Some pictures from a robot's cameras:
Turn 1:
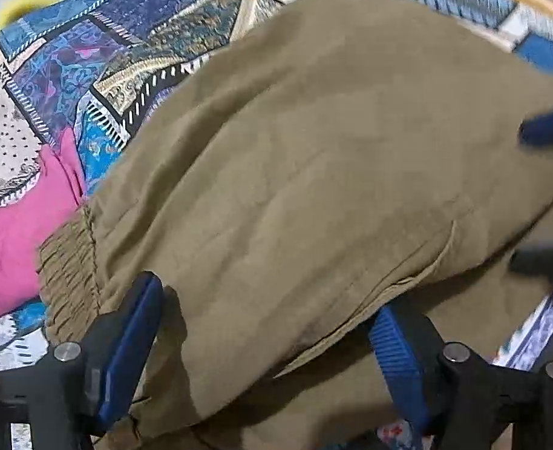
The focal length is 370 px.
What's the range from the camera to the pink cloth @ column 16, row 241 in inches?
14.2
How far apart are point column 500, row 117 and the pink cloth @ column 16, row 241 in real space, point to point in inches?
18.7
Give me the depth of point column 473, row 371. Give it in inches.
2.8
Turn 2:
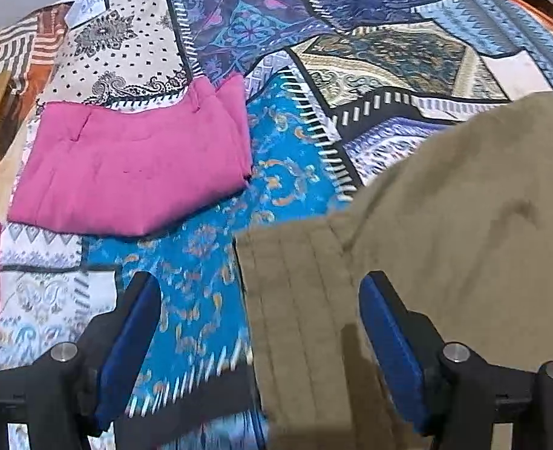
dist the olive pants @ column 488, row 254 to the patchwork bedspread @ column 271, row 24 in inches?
16.6
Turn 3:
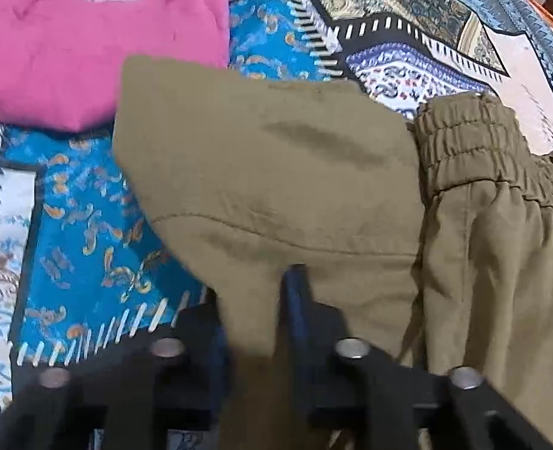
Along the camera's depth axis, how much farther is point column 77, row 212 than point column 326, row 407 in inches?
5.4
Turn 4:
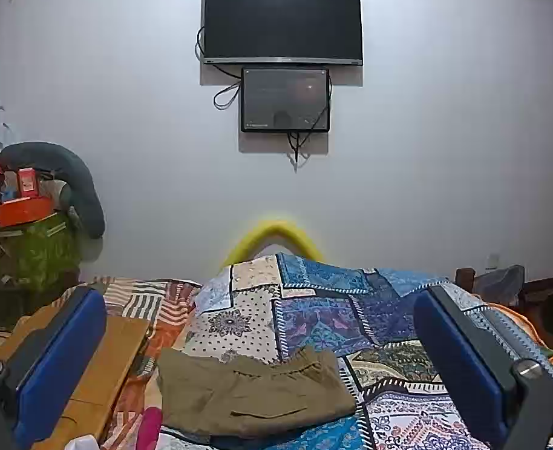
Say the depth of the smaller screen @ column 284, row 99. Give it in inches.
61.4
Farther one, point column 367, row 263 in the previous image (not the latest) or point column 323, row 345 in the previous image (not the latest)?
point column 367, row 263 in the previous image (not the latest)
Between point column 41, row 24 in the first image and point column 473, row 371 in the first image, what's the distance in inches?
30.8
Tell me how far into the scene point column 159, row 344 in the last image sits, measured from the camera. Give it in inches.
36.3
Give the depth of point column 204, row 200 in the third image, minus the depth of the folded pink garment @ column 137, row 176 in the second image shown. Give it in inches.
-8.8
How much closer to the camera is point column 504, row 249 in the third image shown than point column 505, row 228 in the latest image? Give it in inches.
69.1
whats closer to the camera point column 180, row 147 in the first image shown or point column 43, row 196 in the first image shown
point column 180, row 147 in the first image shown
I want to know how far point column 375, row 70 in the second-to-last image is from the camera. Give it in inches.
7.9
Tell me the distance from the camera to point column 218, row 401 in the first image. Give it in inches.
4.5
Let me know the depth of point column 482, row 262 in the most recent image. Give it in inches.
75.3
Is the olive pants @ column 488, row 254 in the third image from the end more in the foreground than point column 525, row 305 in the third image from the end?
No
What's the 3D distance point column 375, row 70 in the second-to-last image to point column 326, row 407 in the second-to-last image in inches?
7.5
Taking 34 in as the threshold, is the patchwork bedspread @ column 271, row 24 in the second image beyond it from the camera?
No
